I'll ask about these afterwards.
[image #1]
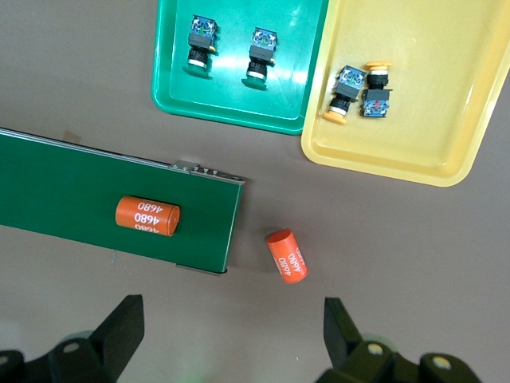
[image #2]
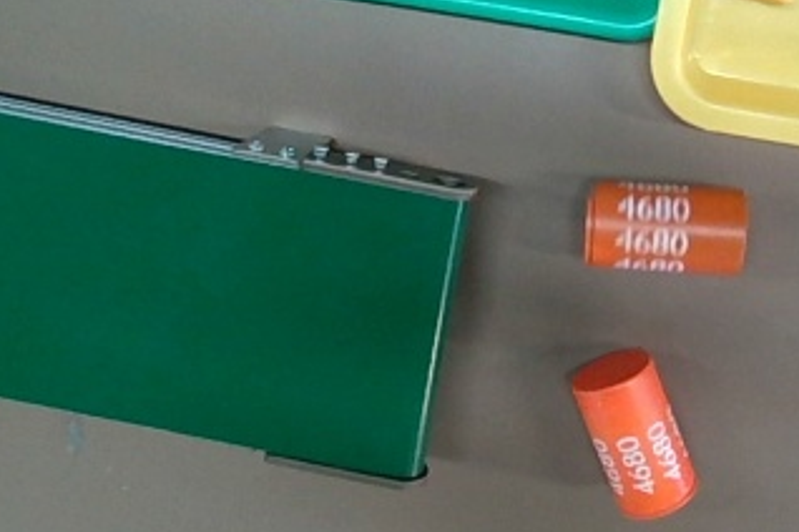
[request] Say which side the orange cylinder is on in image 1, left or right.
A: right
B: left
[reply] B: left
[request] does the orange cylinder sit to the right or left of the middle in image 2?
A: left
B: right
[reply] B: right
